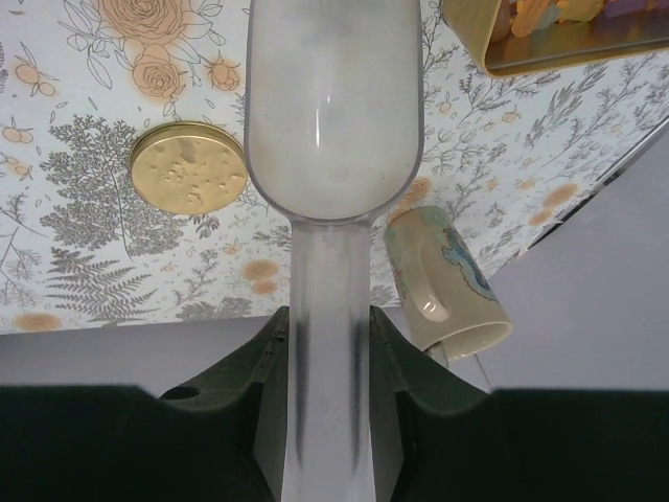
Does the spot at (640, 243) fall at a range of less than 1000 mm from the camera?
Yes

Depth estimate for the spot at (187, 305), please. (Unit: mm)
476

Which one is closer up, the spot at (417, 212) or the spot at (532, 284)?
spot at (417, 212)

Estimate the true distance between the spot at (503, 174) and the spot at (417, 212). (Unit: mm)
94

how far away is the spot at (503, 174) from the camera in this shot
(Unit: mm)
413

